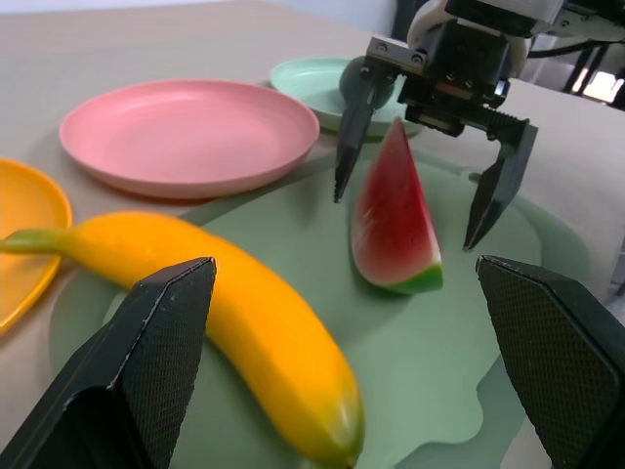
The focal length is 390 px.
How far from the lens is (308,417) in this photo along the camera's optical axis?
0.118 metres

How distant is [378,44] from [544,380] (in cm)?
18.3

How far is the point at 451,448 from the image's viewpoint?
14.6 cm

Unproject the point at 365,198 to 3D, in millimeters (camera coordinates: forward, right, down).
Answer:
(237, 32, -23)

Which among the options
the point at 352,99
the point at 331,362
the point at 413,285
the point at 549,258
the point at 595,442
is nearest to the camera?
the point at 595,442

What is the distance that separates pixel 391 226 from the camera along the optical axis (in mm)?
200

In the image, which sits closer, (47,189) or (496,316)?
(496,316)

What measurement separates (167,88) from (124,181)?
16.5cm

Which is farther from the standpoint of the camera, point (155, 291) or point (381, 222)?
point (381, 222)

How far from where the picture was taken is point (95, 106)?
1.012 ft

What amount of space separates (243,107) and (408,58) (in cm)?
20.3

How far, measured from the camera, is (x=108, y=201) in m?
0.241

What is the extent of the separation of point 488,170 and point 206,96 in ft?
0.892

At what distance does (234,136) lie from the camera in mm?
325

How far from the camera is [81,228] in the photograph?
0.175 meters

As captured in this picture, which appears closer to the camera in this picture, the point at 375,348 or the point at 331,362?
the point at 331,362

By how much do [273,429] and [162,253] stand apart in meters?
0.085

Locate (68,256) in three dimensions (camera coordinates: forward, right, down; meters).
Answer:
(0.176, -0.112, 0.009)

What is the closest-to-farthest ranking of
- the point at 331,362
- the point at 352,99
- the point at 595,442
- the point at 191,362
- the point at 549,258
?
the point at 595,442
the point at 191,362
the point at 331,362
the point at 352,99
the point at 549,258

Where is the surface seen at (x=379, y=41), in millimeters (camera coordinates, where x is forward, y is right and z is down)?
(202, 35, -103)

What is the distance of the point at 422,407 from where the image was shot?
158 mm

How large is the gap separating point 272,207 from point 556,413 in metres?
0.206

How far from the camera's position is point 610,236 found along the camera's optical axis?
0.279m
